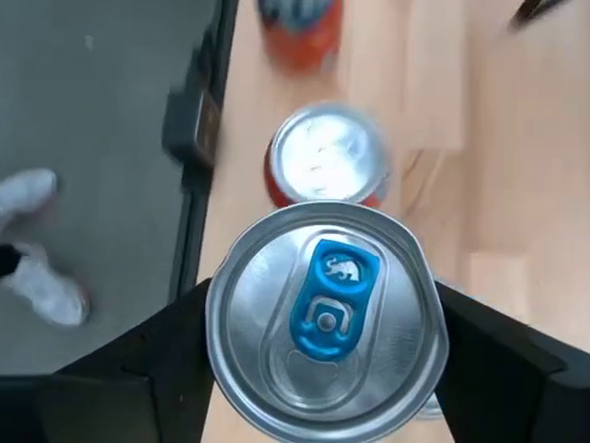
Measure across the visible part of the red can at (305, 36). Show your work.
Actual span ≈ 5.8 cm
Endpoints: (264, 36), (339, 36)
Apparent span = 339 − 264 = 75 px
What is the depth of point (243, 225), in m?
0.308
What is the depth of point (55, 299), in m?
1.019
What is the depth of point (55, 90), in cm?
125.0
